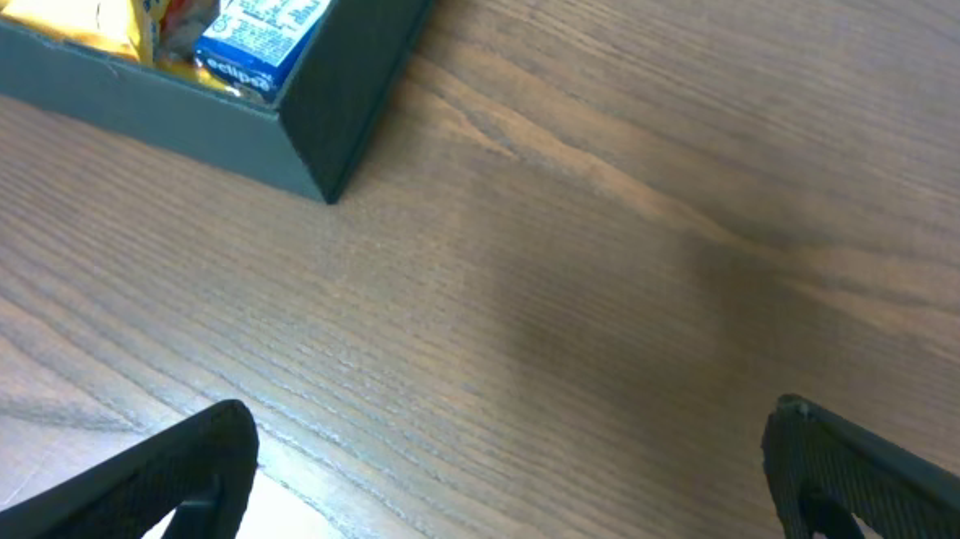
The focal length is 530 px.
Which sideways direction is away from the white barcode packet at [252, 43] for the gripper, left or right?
Right
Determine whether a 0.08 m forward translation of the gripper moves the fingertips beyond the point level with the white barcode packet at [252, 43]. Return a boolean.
False
